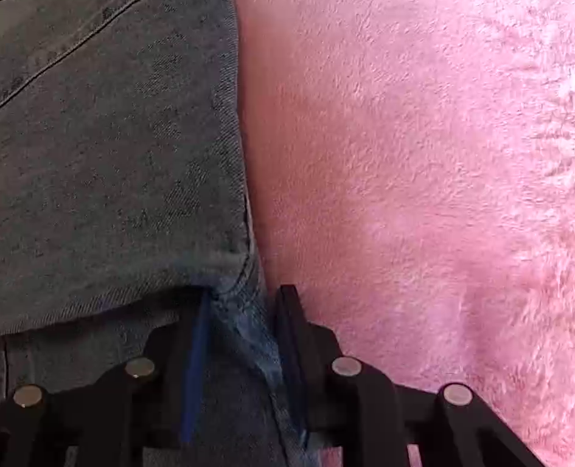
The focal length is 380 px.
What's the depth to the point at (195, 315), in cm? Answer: around 10.5 cm
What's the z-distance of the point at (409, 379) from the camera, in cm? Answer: around 12.3 cm
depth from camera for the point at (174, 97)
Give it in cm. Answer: around 14.0 cm
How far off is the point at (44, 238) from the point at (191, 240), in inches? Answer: around 3.0 in
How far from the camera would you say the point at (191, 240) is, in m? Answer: around 0.133 m
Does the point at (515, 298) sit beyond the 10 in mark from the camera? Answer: no
